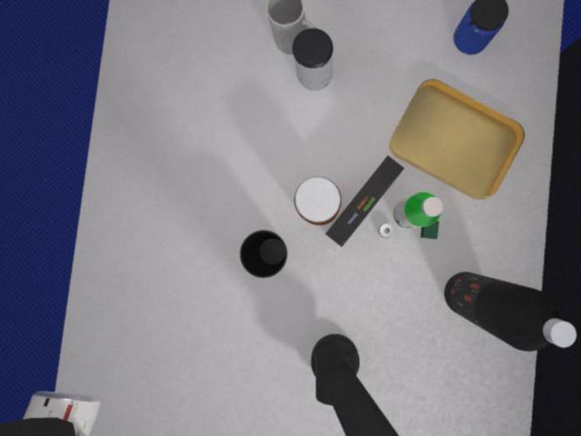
Looking at this photo, is the bottle at (508, 311) or the jar at (480, 25) farther from where the picture was taken? -> jar
Give the depth of the block at (430, 231) relative to the camera. (Unit: inches) -> 28
How far off is the cup at (263, 253) from whoever took this picture in inches? -> 30
Guess how far the surface at (396, 299) is from the lens. (Unit: inches) -> 29
How much more remote from the camera is the surface at (172, 103) than the surface at (473, 9) in inches? -> 6
From where the camera stands, is the surface at (29, 407) or the surface at (477, 143) closer? -> surface at (29, 407)
